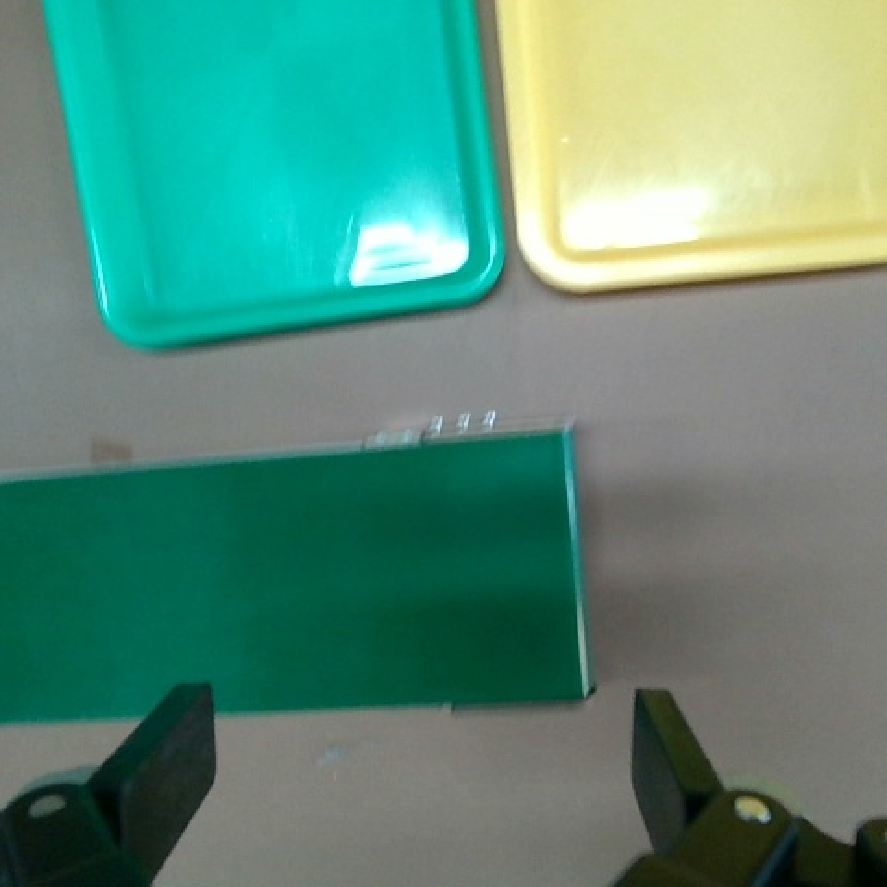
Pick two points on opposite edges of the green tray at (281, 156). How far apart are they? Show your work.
Physical size ≈ 25.0 cm
Edge pixels: (77, 176), (486, 127)
Size in pixels = √((486 − 77)² + (176 − 127)²) = 412 px
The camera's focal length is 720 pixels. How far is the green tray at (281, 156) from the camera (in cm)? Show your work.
Distance = focal length × physical size / size in pixels = 720 × 25.0 / 412 = 43.7 cm
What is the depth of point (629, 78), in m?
0.42
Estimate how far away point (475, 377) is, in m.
0.45
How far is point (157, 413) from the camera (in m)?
0.47
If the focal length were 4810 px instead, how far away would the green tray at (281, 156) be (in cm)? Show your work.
Distance = focal length × physical size / size in pixels = 4810 × 25.0 / 412 = 291.9 cm
